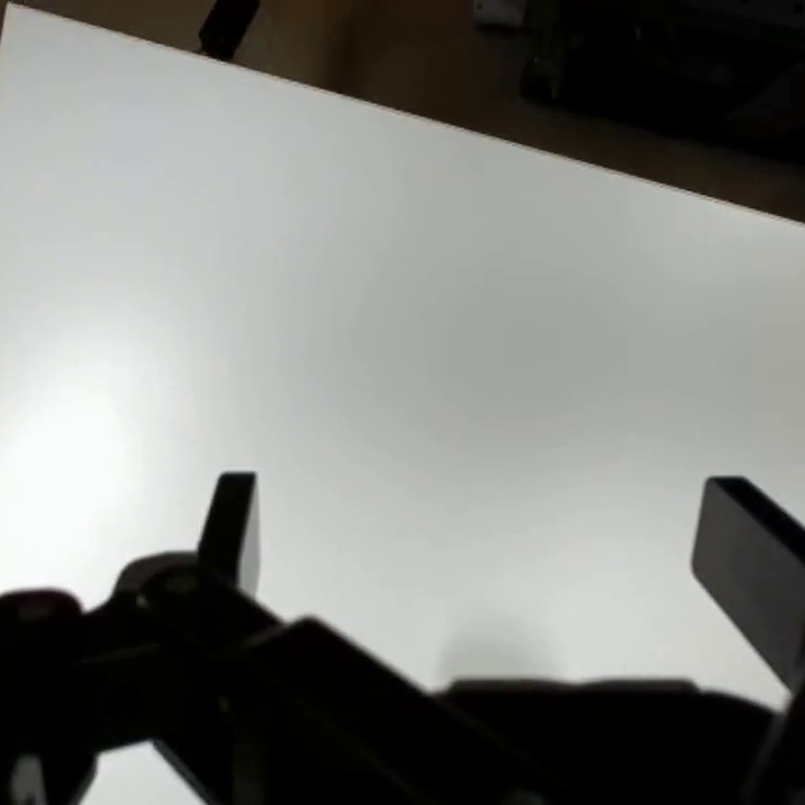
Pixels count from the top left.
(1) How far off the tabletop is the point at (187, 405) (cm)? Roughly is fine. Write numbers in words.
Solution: zero centimetres
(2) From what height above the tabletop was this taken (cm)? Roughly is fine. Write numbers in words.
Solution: fifty-eight centimetres
